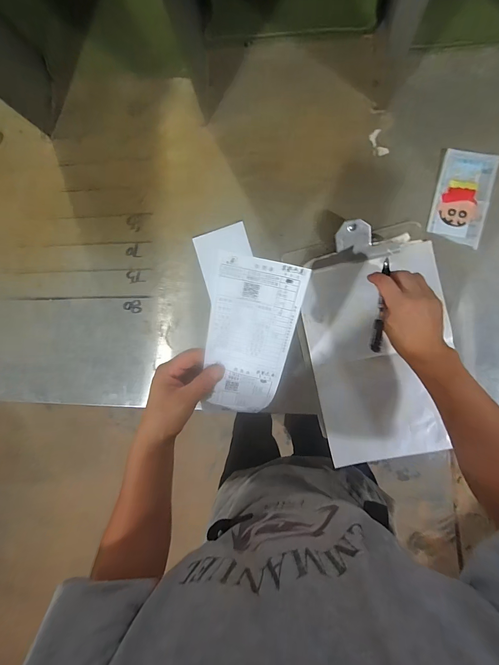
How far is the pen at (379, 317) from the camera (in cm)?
43.3
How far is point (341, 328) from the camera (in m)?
0.466
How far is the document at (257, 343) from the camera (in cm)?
34.4
